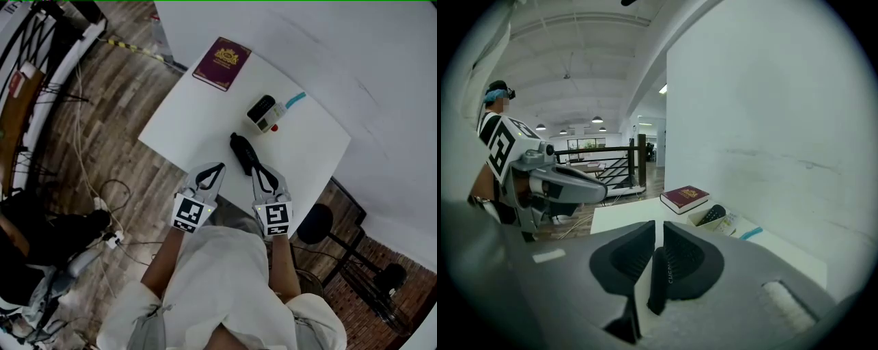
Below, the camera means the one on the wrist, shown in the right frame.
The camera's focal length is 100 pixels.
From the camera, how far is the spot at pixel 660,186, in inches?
about 101.3 in
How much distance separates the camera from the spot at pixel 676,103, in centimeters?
about 74.5 cm
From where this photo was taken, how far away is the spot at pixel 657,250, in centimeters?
about 21.6 cm
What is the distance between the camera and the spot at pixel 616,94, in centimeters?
about 358.5 cm
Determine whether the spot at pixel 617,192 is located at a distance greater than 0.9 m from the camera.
yes
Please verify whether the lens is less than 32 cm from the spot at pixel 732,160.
no
